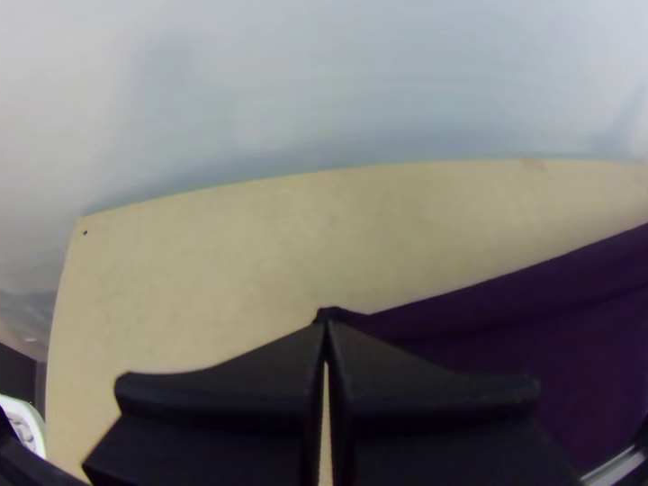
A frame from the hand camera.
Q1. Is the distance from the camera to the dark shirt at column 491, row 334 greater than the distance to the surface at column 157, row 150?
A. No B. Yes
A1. A

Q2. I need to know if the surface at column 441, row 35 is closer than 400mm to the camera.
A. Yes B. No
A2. A

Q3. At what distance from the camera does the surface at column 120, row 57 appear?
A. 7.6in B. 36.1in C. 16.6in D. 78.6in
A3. A

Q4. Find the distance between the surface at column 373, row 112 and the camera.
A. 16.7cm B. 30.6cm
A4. B

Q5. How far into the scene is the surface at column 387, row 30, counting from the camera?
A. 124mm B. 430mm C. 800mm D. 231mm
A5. D

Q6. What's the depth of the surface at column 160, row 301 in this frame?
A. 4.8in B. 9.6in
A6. B

